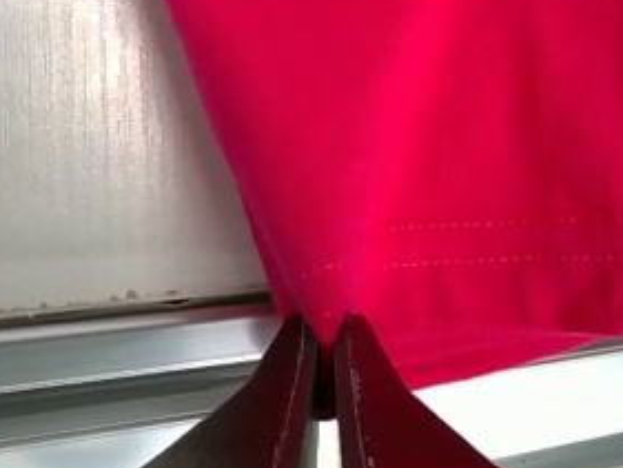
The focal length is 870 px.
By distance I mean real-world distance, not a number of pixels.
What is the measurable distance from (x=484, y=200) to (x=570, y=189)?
17mm

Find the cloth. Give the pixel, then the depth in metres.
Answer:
(553, 18), 0.167 metres

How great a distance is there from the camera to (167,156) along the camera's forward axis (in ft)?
0.505

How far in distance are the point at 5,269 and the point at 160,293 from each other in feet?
0.088

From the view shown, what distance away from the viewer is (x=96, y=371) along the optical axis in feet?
0.507

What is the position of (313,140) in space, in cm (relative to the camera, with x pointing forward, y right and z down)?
(14.9, -0.1, -1.6)

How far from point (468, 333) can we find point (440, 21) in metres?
0.060

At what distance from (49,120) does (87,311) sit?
0.110ft

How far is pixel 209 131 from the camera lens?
6.16 inches

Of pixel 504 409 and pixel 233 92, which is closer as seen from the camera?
pixel 233 92

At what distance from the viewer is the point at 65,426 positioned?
15.4 centimetres

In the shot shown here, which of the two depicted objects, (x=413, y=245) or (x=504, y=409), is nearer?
(x=413, y=245)

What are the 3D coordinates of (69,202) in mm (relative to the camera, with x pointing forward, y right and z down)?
(149, -42, -5)

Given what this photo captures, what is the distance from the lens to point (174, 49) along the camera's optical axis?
152 millimetres

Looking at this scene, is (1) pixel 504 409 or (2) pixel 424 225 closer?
(2) pixel 424 225

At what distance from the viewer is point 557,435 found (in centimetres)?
19.3

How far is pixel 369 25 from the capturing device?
0.153 m

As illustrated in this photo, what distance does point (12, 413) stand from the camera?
15.0 cm
